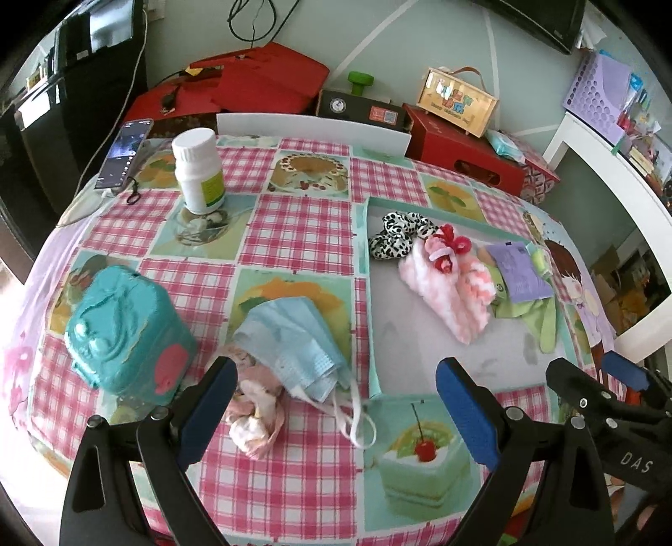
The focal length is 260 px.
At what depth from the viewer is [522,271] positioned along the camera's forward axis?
254 millimetres

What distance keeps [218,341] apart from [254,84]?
47.1 centimetres

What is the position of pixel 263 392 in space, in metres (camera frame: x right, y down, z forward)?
(-0.051, 0.074, 0.169)

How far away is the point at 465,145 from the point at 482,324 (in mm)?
473

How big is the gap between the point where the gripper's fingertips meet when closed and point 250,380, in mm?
80

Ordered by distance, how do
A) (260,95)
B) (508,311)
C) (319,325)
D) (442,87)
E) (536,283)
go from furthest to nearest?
(442,87)
(260,95)
(508,311)
(536,283)
(319,325)

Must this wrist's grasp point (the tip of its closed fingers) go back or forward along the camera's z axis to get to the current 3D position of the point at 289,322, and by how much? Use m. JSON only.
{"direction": "forward", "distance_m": 0.067}

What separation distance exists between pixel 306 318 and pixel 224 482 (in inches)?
6.01

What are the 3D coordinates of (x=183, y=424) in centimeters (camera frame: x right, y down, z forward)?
(-4.6, 4.1, 6.1)

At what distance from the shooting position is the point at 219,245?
26.4 cm

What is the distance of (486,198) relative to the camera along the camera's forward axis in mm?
422

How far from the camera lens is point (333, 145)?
413 millimetres

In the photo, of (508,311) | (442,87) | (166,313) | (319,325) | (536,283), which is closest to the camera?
(166,313)

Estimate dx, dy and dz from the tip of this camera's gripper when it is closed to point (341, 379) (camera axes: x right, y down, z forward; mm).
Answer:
(5, 39, 71)

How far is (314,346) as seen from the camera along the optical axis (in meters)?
0.190

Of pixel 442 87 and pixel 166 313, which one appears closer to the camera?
pixel 166 313

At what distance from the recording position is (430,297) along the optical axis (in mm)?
232

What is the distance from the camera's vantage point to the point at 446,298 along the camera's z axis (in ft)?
0.741

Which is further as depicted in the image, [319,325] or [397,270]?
[397,270]

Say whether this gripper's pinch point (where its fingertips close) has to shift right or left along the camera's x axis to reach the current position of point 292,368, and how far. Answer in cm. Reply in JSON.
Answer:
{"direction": "left", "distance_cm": 3.1}

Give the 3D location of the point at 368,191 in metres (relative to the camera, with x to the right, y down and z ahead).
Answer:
(0.049, -0.141, 0.355)

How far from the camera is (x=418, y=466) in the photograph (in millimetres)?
171

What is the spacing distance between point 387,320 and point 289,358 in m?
0.104

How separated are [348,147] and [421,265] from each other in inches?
11.65

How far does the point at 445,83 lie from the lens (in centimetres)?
46.3

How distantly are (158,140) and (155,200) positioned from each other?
224mm

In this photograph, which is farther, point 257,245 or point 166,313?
point 257,245
